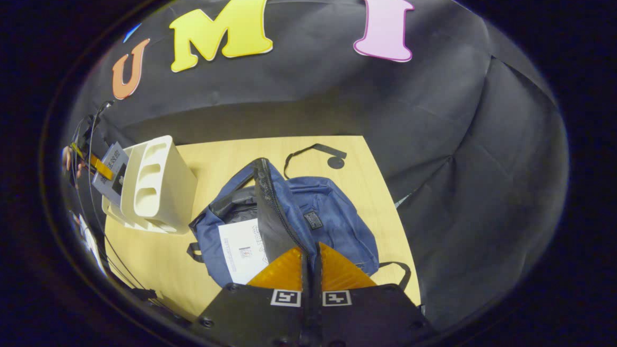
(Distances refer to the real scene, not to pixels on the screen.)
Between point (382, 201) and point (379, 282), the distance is 264mm.
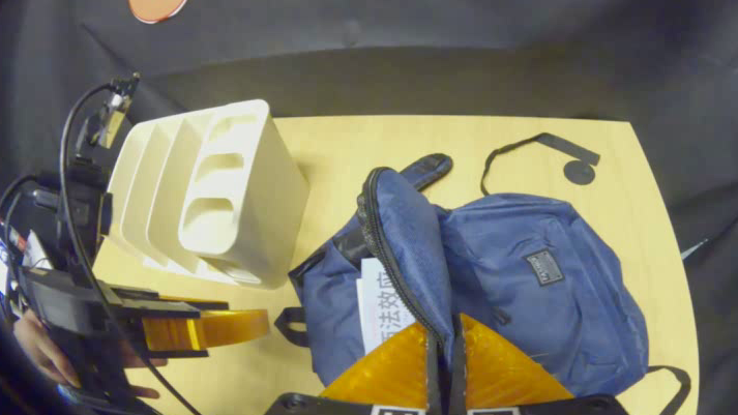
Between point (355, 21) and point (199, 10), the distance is 374mm.
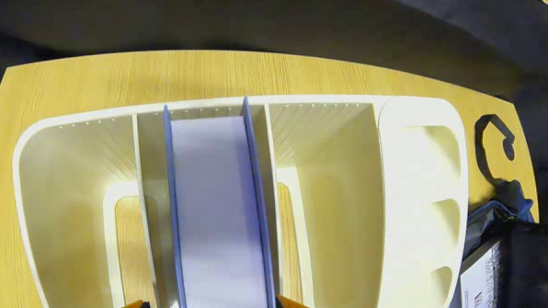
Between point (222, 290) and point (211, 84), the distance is 331mm.
